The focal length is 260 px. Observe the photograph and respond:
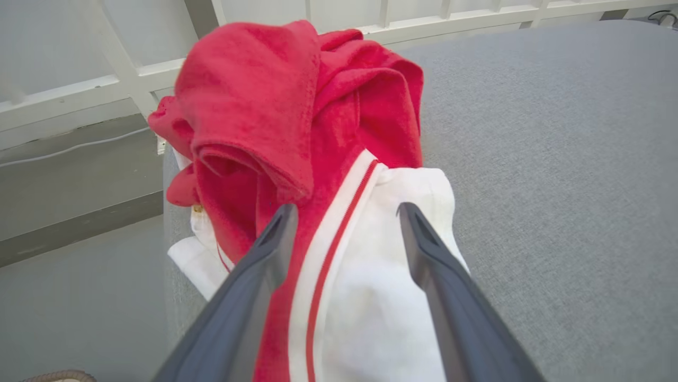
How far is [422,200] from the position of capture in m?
0.136

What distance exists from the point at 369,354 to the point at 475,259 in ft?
0.300

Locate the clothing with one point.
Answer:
[296,122]

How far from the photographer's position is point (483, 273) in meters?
0.157

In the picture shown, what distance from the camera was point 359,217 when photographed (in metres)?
0.133

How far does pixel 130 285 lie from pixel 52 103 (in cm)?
39.5

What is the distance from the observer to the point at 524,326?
0.142 m

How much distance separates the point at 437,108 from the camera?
0.243 meters

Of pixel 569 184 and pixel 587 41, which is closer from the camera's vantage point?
pixel 569 184

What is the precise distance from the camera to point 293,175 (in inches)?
4.45

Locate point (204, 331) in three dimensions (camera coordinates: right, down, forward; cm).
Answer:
(-3.0, 3.2, 5.8)

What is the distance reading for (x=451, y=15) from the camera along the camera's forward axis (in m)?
0.669

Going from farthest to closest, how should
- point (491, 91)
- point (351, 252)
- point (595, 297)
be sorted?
point (491, 91) → point (595, 297) → point (351, 252)

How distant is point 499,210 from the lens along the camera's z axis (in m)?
0.180

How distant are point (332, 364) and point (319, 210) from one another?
0.071m

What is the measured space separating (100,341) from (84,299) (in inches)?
3.56

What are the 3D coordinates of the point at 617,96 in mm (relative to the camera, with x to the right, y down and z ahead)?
(288, -96, 251)

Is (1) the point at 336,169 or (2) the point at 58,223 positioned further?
(2) the point at 58,223
